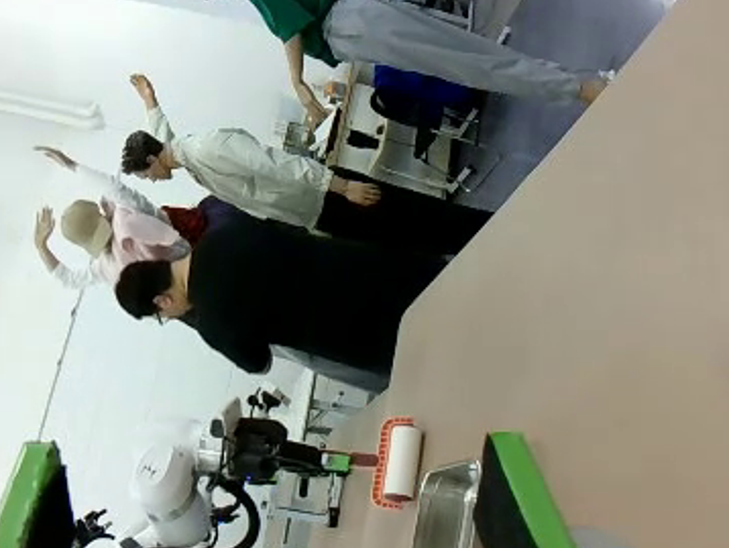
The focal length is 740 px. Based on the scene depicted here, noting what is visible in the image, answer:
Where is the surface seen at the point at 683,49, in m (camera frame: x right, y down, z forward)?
(0.263, -0.179, 0.545)

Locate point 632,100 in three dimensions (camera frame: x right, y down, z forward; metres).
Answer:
(0.244, -0.154, 0.626)

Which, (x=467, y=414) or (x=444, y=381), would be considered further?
(x=444, y=381)

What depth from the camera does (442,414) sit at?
97.4 cm

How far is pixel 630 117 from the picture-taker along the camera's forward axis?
623 millimetres

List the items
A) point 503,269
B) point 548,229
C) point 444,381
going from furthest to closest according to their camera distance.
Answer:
point 444,381, point 503,269, point 548,229

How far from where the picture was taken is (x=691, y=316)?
1.550 feet

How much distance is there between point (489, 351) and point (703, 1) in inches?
18.38

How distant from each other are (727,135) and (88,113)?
423.6 cm

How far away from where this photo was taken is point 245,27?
3847 mm

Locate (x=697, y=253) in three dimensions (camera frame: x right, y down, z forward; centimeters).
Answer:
(23.4, -1.3, 48.3)

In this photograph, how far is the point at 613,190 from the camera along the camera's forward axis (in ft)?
2.071

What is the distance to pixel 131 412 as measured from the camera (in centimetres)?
380.2

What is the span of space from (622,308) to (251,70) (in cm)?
374.7

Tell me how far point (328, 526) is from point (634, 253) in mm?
2091

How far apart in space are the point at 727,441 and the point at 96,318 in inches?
152.25

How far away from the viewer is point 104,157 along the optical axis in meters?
4.225

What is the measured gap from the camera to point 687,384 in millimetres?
459

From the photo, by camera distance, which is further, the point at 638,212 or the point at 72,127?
the point at 72,127

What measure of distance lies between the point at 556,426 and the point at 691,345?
19.5 centimetres

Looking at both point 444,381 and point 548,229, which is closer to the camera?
point 548,229

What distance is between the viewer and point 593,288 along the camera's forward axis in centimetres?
63.1

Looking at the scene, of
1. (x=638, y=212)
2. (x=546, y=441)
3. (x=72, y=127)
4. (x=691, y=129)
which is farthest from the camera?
(x=72, y=127)
